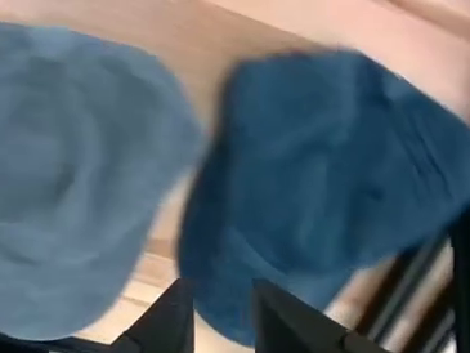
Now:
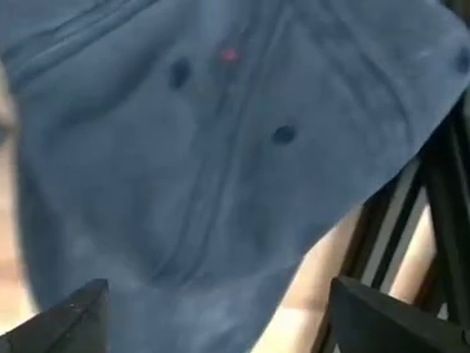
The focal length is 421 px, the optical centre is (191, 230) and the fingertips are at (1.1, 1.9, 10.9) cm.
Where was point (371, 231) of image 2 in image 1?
[401, 270]
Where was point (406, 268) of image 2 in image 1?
[427, 291]
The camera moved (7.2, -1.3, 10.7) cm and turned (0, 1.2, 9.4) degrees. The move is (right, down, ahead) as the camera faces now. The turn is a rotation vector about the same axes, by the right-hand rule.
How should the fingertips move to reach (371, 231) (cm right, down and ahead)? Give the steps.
Match in image 1: (401, 270)
Lens distortion: too large to triangulate
Depth: about 22.0 cm
Right of the camera = (x - centre x) * depth / focal length = (371 - 191) * 22.0 / 421 = 9.4 cm
Down from the camera = (y - centre y) * depth / focal length = (231 - 230) * 22.0 / 421 = 0.1 cm
From the fingertips = (right, down, depth) - fingertips = (9.4, 0.1, 22.0) - (1.1, 1.9, 10.9) = (8.3, -1.8, 11.1) cm
If I closed now, would that point be between the fingertips? no
